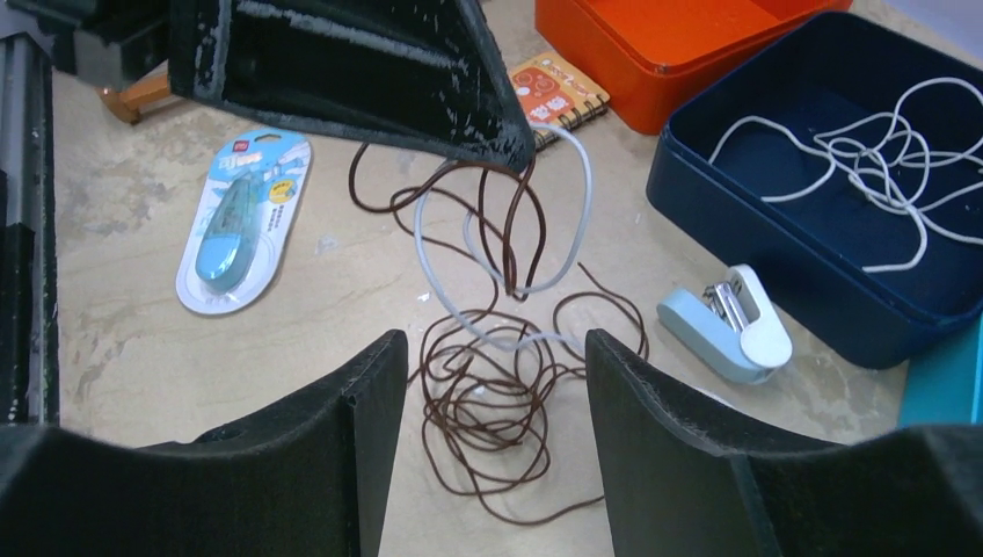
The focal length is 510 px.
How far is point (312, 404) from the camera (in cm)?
8.8
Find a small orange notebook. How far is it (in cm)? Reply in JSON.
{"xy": [561, 98], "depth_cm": 38.6}
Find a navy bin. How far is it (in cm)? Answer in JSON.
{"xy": [834, 74], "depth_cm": 37.2}
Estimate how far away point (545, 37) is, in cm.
44.3
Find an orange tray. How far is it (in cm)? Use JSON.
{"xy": [663, 37], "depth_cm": 42.9}
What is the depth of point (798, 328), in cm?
29.2
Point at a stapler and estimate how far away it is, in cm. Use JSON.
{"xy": [728, 327], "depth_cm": 26.9}
